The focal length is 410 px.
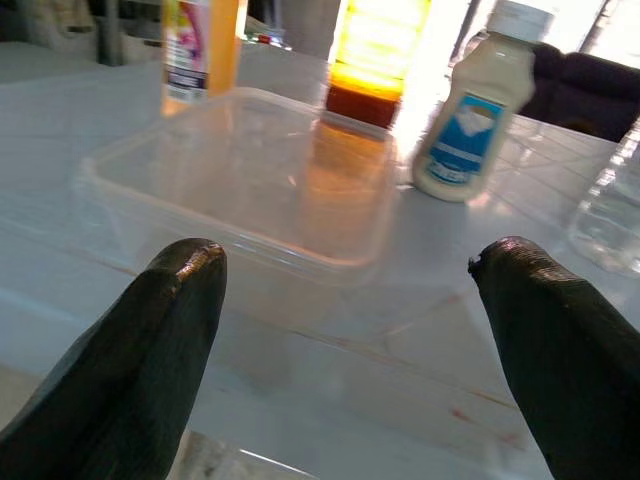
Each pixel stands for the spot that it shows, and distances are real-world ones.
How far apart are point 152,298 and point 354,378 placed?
0.105 m

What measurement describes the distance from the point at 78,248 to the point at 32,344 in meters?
0.040

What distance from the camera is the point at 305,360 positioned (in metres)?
0.156

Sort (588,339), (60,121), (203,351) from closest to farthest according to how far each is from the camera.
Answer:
(588,339) < (203,351) < (60,121)

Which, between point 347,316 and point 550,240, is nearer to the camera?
point 347,316

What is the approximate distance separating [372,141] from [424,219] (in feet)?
0.274

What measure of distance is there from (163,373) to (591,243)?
0.348 meters

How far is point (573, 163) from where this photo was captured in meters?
0.529

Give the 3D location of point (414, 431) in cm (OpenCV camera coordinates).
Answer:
(3.5, 6.9, 14.3)

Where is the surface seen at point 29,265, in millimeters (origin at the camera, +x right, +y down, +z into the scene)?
(-115, 11, 160)

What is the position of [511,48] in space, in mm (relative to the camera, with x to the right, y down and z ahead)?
(139, -136, 285)

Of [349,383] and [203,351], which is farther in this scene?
[349,383]

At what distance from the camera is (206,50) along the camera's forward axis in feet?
0.952

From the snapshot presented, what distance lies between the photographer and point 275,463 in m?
0.141

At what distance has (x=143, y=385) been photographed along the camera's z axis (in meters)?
0.061

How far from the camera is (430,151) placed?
32.0 centimetres

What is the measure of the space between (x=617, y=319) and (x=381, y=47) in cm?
28.0

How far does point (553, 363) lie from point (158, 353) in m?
0.068

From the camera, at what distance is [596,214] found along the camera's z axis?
1.214 feet

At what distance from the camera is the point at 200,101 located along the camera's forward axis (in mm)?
308

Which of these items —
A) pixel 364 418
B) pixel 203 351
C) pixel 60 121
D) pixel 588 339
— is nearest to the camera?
pixel 588 339

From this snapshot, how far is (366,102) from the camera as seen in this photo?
314 mm

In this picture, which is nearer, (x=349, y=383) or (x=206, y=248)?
(x=206, y=248)
